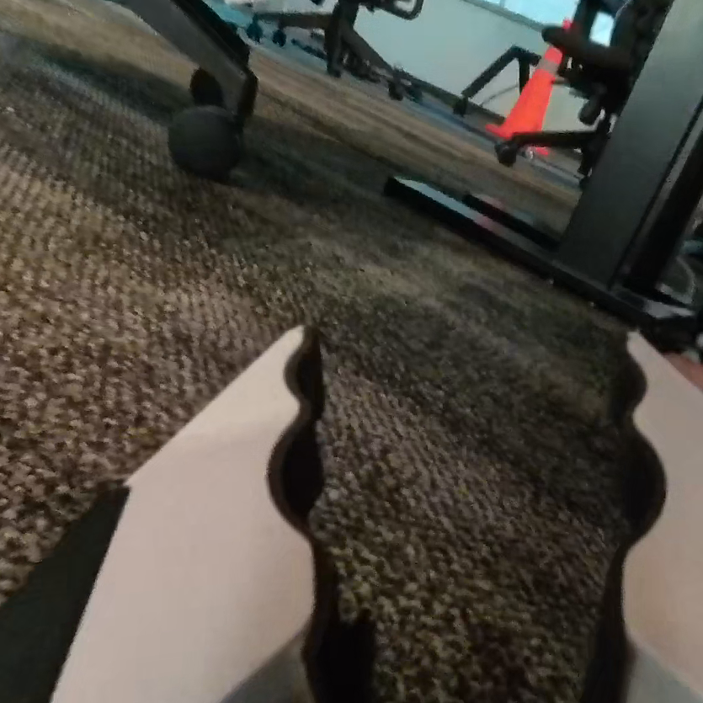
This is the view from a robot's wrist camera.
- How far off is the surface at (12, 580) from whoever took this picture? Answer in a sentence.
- The camera is 0.199 m from the surface at (12, 580).
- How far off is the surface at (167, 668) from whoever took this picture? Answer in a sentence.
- The camera is 0.071 m from the surface at (167, 668).
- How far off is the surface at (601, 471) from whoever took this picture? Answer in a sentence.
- The camera is 0.374 m from the surface at (601, 471).
